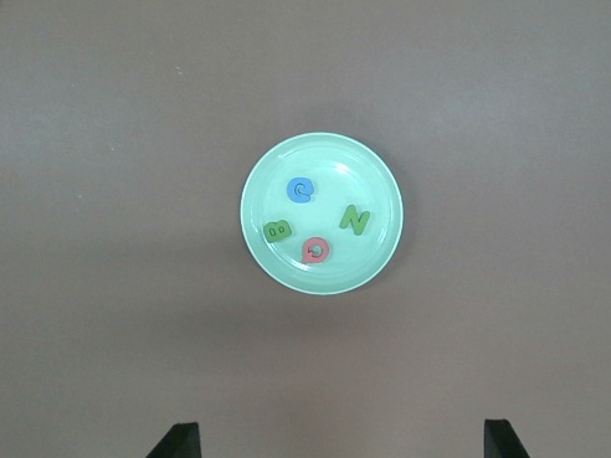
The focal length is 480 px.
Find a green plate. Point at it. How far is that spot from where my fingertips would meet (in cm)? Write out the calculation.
Where the fingertips would meet: at (342, 428), depth ≈ 16.4 cm
Green plate: at (323, 214), depth ≈ 60.8 cm
Forward = object depth − fingertip depth = 60.8 − 16.4 = 44.4 cm
Right of the fingertips ≈ -5.3 cm
Down from the fingertips ≈ -11.0 cm
Straight-line distance = √(forward² + right² + down²) = √(44.4² + (-5.3)² + (-11.0)²) = 46.0 cm
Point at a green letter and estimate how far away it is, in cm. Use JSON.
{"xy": [350, 217], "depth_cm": 60.7}
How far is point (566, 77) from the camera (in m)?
0.576
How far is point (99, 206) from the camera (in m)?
0.615
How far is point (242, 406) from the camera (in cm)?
66.2
